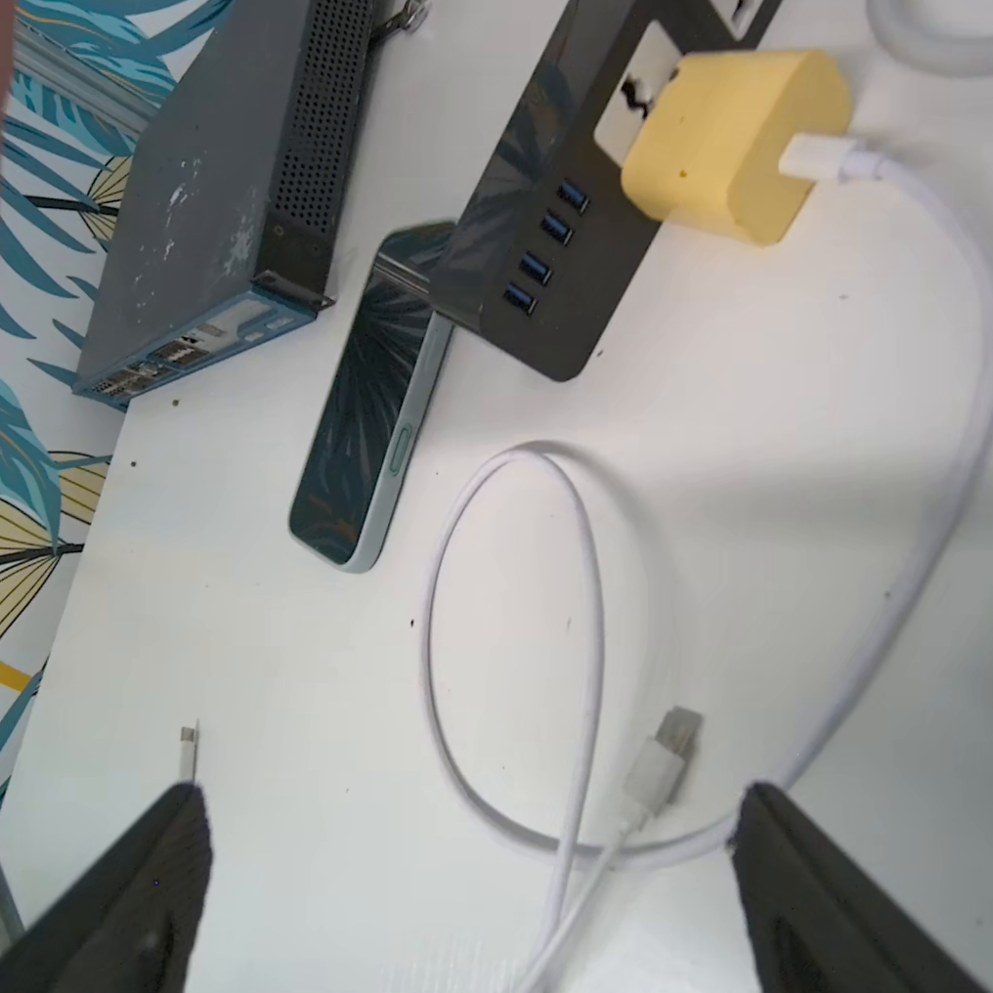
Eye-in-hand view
Q: From the end effector's own viewpoint, up or down to point at the black power strip at 572,200? Use a full sentence.
A: In the wrist camera image, pointing straight at the black power strip at 572,200 requires the gripper to move up.
Q: Measure the sideways offset of the black power strip at 572,200 from the jaws. Answer in centimeters. Round it. Use a full sentence.
A: For the fingers to line up with the black power strip at 572,200, the hand should shift 3 centimetres right.
Q: Could you tell me how far to the left or right the teal phone at 367,433 is from the fingers, in centimeters? Round it. Use a full sentence.
A: Taken left-right from the claw, the teal phone at 367,433 is located 5 centimetres left.
Q: Does the yellow charger at 732,146 sit on the left-hand side of the gripper in this picture? Answer yes or no.
A: No.
Q: depth from camera for the yellow charger at 732,146
Answer in centimeters. Round it. Use a full sentence.
A: The camera is separated from the yellow charger at 732,146 by 16 centimetres.
Q: How far is the black power strip at 572,200 beyond where the jaws currently end, along the gripper axis, in centimeters? Round it. Use a full sentence.
A: The approach depth from the fingertips to the black power strip at 572,200 is about 14 centimetres.
